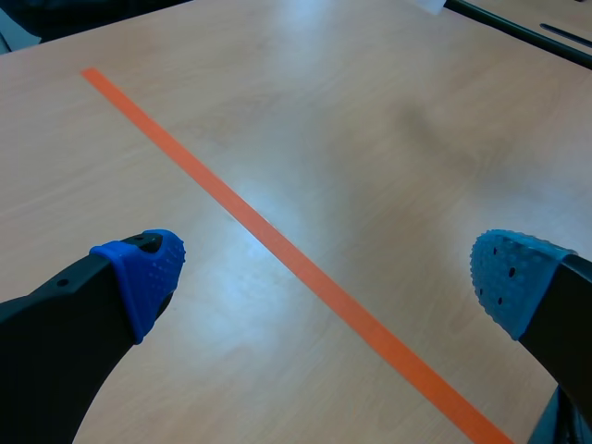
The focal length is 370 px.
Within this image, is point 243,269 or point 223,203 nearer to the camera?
point 243,269

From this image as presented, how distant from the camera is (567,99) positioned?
505 millimetres

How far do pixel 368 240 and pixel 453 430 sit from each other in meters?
0.157

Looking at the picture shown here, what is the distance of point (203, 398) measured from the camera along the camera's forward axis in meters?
0.244

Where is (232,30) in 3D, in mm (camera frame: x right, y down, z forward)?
(-98, -294, 532)

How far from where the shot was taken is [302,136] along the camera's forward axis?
1.324ft

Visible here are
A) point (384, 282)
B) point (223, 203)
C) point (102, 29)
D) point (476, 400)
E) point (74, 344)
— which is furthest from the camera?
point (102, 29)

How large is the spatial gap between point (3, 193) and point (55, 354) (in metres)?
0.349

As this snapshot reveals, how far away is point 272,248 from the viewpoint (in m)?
0.317

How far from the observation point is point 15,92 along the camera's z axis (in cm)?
41.0

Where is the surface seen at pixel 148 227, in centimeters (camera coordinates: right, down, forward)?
(-13.2, -0.2, 31.9)

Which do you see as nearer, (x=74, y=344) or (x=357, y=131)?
(x=74, y=344)

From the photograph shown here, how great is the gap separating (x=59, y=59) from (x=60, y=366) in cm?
52.3

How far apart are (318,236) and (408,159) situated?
0.150 meters

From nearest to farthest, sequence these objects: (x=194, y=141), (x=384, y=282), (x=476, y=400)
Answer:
(x=476, y=400) < (x=384, y=282) < (x=194, y=141)

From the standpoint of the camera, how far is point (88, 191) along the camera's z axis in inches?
13.22

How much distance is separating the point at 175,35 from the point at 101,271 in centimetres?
52.6

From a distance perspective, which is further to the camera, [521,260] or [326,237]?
[326,237]

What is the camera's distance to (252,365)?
259mm

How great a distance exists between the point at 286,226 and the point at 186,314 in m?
0.115

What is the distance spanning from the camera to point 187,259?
0.304m

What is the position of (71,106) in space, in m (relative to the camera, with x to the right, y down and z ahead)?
(-0.255, -0.137, 0.404)

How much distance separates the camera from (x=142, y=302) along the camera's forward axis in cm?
9.1
